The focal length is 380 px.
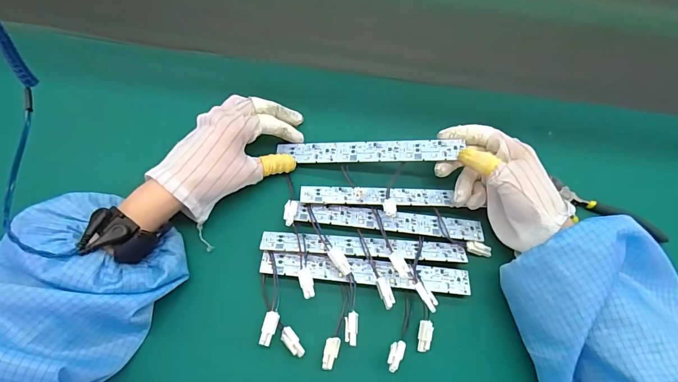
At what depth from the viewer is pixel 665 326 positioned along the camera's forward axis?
0.978ft

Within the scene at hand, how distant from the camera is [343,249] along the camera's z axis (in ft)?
1.164

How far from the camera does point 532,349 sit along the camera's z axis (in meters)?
0.324

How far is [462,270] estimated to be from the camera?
0.363 meters

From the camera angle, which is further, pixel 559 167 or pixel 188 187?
pixel 559 167

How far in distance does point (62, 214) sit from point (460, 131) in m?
0.373

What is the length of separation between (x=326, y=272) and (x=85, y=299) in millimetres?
189

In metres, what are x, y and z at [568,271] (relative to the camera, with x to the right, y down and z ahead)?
(0.179, 0.062, 0.297)

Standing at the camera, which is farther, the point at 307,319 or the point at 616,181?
the point at 616,181

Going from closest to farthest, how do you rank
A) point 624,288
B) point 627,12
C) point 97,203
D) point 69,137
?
point 624,288 → point 97,203 → point 69,137 → point 627,12

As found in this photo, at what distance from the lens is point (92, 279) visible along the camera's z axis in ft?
0.949

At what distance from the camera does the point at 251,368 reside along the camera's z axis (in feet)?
1.060

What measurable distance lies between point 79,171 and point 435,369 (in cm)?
43.4

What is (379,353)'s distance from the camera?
336 millimetres

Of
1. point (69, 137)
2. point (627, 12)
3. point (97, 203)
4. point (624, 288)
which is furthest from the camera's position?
point (627, 12)

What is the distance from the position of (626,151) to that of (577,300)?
649 millimetres

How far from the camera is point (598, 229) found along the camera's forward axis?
299 mm

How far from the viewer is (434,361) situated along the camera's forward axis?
1.106ft

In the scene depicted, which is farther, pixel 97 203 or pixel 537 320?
pixel 97 203

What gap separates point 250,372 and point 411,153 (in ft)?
0.816

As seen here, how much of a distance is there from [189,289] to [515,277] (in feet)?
0.937

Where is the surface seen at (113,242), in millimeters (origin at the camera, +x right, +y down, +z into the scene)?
(-178, 41, 302)

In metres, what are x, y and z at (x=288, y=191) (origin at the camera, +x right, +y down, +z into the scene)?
(-0.052, 0.001, 0.394)
